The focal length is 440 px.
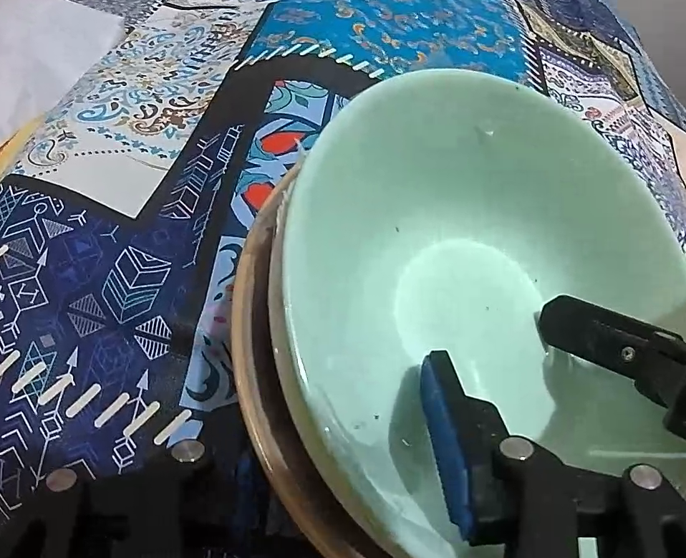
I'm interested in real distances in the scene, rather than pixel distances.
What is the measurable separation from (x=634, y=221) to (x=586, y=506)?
115mm

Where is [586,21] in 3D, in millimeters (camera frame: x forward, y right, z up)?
(487, 353, 370)

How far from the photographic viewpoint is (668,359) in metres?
0.097

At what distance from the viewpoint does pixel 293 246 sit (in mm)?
86

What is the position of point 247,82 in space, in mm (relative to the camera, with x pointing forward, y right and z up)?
(207, -50, 100)

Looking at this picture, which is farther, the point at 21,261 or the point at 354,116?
the point at 21,261

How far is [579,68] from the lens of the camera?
1.078 ft

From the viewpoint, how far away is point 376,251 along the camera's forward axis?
0.129 meters

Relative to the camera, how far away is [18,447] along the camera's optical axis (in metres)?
0.097

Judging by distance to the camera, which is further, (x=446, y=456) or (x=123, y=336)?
(x=123, y=336)

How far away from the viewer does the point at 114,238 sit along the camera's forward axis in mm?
142

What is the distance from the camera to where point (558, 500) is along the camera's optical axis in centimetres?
6.2

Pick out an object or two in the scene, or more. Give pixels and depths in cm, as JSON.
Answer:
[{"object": "patchwork cloth", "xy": [32, 308], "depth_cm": 11.8}, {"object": "green bowl", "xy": [462, 222], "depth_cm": 14.8}, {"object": "brown plate", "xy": [250, 351], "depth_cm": 9.0}]

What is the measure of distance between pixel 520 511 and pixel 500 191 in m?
0.113

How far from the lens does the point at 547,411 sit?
0.452 feet

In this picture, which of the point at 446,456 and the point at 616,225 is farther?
the point at 616,225

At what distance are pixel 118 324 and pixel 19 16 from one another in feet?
1.366

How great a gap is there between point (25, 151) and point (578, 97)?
0.379 m
